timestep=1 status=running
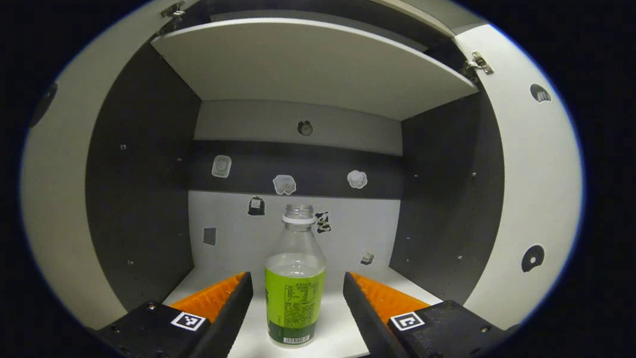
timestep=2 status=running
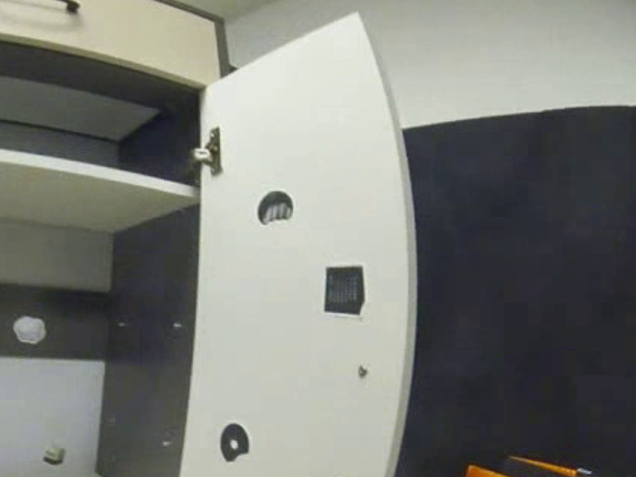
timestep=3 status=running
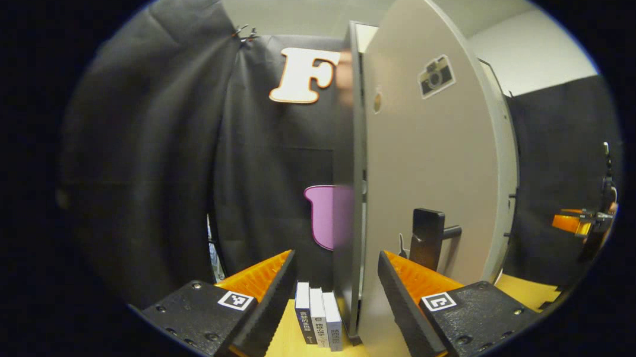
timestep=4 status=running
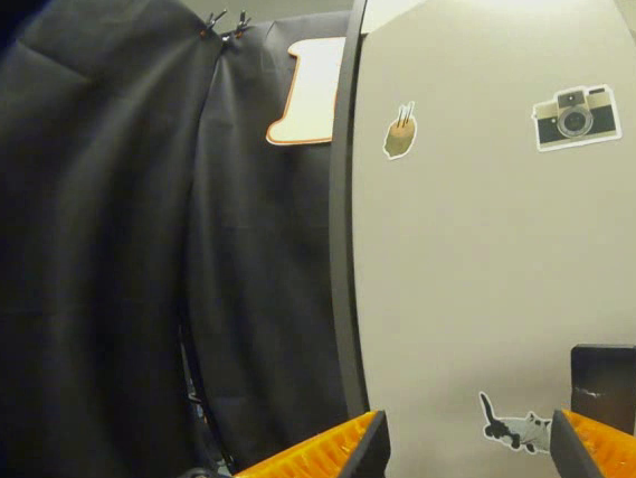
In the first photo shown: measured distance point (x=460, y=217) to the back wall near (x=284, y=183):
33.3 centimeters.
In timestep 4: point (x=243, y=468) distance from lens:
65.4 centimeters.
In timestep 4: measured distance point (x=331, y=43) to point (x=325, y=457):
81.6 centimeters.
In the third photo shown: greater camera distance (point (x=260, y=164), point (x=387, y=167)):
Point (x=260, y=164).
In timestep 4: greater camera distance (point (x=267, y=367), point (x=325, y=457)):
Point (x=267, y=367).
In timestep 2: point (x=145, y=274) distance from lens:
61.4 centimeters.
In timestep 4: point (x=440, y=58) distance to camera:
23.4 centimeters.
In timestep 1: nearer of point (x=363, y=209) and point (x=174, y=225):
Point (x=174, y=225).
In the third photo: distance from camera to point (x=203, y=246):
48.3 centimeters.
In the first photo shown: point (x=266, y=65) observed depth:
23.9 centimeters.
